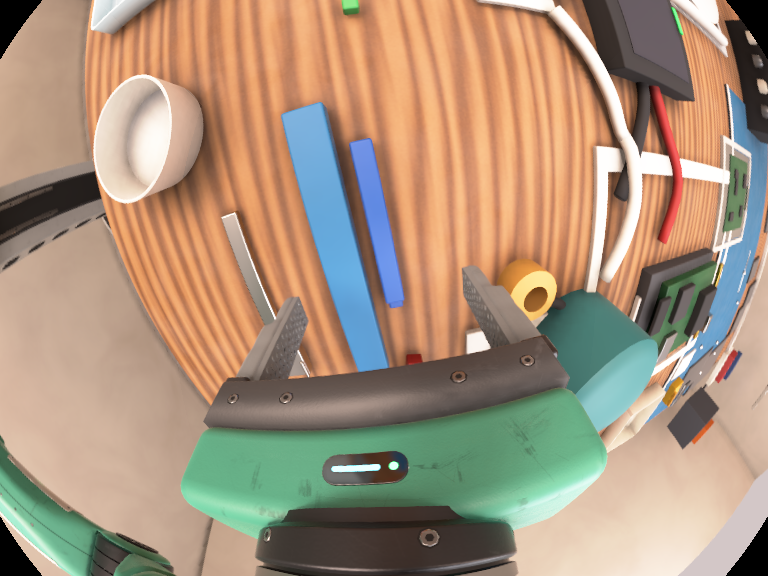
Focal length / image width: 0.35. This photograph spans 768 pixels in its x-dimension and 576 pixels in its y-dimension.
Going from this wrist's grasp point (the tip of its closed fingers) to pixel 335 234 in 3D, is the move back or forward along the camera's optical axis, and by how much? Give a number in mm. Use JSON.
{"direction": "forward", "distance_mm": 24}

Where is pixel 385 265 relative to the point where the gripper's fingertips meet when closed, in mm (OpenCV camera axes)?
(3, -22, 41)

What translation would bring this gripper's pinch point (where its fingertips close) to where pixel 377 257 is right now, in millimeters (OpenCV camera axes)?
(-3, -28, 38)

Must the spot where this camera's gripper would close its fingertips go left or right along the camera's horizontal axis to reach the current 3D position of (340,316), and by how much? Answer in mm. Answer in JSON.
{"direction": "left", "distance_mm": 34}

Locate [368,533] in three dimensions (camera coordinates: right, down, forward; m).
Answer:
(-0.002, 0.040, 0.031)

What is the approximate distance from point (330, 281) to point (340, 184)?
74 mm

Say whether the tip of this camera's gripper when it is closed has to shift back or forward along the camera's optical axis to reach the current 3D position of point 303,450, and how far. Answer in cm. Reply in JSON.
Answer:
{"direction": "back", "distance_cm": 11.0}

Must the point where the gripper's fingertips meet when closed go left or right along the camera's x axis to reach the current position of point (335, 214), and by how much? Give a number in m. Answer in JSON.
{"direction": "left", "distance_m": 0.032}

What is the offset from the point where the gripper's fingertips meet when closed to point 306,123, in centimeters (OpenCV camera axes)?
(-5.0, -11.4, -1.4)

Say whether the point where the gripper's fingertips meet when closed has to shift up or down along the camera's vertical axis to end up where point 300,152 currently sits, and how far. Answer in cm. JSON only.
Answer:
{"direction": "up", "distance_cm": 9.6}

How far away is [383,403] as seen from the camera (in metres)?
0.066

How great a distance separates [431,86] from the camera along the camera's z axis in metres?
0.158

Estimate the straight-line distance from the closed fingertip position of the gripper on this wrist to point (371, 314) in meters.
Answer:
0.060

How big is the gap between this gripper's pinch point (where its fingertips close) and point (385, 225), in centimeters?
5.7

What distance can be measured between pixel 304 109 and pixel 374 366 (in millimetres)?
223

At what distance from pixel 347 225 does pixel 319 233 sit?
0.021 metres

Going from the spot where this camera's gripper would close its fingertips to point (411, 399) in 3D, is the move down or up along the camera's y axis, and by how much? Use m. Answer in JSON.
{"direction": "down", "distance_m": 0.024}

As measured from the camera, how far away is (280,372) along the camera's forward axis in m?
0.119

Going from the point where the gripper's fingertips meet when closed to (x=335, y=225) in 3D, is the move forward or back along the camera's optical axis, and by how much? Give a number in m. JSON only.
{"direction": "forward", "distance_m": 0.021}

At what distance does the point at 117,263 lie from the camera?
0.912 m
